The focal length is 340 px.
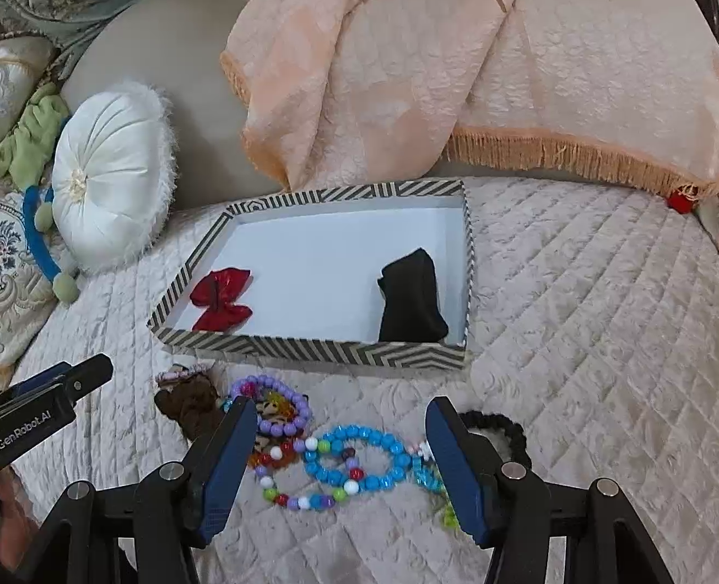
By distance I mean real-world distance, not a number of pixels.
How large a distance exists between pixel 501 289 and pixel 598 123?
284 millimetres

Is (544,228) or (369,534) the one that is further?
(544,228)

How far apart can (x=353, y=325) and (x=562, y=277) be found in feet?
0.677

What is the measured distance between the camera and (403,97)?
1.246 feet

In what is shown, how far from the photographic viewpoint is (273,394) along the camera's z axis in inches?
10.24

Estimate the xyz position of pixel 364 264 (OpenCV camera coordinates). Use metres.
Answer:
(0.005, -0.028, 0.355)

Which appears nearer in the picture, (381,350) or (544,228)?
(381,350)

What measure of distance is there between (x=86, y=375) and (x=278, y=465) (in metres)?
0.148

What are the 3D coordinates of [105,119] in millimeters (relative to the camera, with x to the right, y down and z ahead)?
(-441, -321, 423)

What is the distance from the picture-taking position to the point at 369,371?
0.268 metres

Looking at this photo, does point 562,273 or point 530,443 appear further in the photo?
point 562,273

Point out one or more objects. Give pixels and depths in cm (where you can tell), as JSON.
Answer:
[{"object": "red bow clip", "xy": [222, 299], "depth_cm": 34.7}, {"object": "striped-edged tray", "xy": [312, 351], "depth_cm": 26.8}, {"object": "round white cushion", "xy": [111, 183], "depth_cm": 44.9}, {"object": "black hair tie", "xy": [496, 431]}, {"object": "brown scrunchie", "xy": [188, 406], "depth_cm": 23.2}, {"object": "purple bead bracelet", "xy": [279, 411]}]

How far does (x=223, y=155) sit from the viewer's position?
55.9 cm

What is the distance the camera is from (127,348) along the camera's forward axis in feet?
1.196

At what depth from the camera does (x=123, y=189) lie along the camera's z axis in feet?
1.490

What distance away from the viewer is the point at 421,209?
40.2 cm

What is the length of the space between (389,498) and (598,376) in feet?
0.600

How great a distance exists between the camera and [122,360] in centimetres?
34.9
